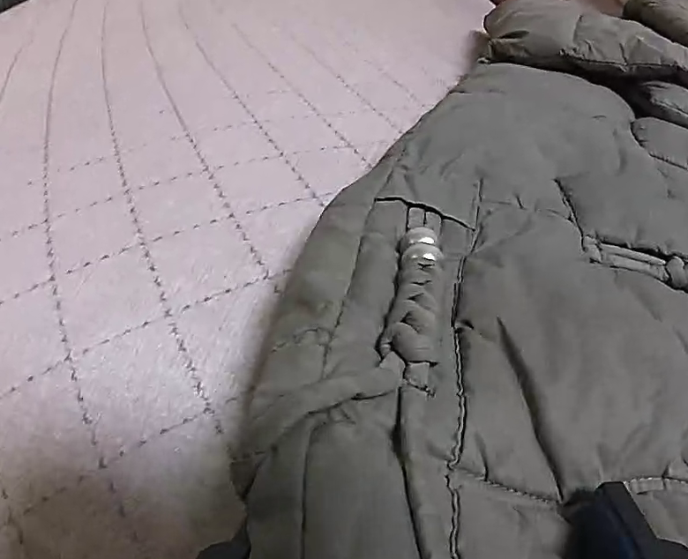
point [461, 13] depth (from camera): 53.7cm.
distance from camera to point [197, 409]: 13.5cm.
d(point [551, 518], point [131, 240]): 15.8cm.
3D distance between point [610, 70] and point [665, 157]: 9.6cm.
camera range to point [131, 240]: 18.2cm.
